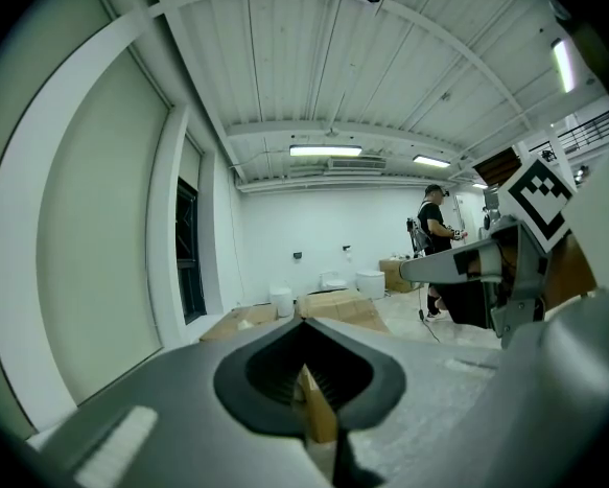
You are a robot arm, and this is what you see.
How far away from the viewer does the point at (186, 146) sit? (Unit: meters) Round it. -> Around 1.31 m
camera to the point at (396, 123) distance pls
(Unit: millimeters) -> Around 1881 mm
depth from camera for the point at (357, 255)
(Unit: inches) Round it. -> Around 127 in
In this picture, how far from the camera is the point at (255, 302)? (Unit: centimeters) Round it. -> Around 282 cm
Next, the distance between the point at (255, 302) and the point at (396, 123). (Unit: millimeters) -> Around 3906 mm
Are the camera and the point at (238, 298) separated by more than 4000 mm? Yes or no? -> No
